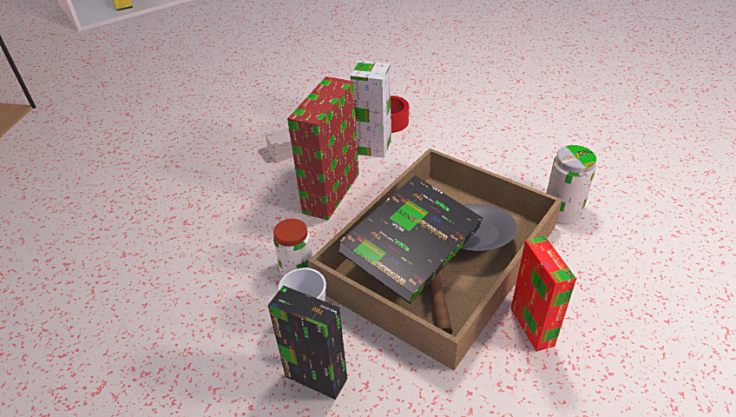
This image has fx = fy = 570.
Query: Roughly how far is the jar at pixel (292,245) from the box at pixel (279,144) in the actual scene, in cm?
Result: 37.9 cm
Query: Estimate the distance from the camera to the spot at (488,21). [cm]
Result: 185.7 cm
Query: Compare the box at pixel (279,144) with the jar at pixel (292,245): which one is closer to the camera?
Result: the jar
